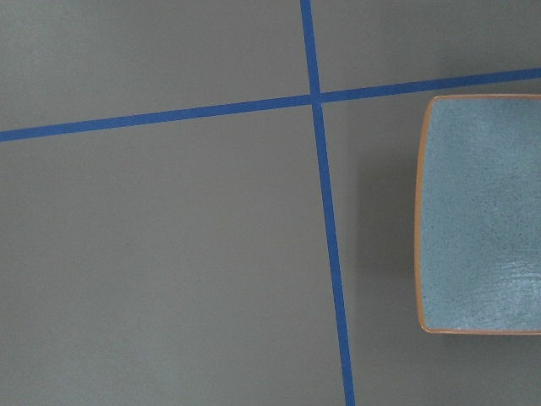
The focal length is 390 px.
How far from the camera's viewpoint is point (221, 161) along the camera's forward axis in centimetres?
39.9

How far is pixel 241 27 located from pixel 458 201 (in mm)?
265

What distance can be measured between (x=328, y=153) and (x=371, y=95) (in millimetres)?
72

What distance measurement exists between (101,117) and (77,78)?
4.5 centimetres

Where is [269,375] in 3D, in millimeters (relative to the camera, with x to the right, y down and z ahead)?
(-1, 180, 413)

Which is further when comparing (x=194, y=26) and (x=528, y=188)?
(x=194, y=26)

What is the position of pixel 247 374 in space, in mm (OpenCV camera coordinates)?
(-25, 179, 413)

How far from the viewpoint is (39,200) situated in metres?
0.399

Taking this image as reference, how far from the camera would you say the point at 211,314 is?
408 mm

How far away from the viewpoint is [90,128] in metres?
0.395

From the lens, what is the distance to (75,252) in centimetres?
40.3

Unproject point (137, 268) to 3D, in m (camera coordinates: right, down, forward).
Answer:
(-0.137, 0.066, 0.405)

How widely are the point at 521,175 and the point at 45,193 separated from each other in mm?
460

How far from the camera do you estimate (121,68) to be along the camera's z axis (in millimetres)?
391

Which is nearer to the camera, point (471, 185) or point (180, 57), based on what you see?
point (471, 185)

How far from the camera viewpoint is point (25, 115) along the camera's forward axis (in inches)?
15.48

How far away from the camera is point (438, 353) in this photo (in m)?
0.413

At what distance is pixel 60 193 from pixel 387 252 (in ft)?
1.115

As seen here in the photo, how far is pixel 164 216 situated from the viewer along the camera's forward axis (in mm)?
401

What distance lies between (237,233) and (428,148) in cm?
19.8

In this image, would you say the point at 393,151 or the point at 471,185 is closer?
the point at 471,185
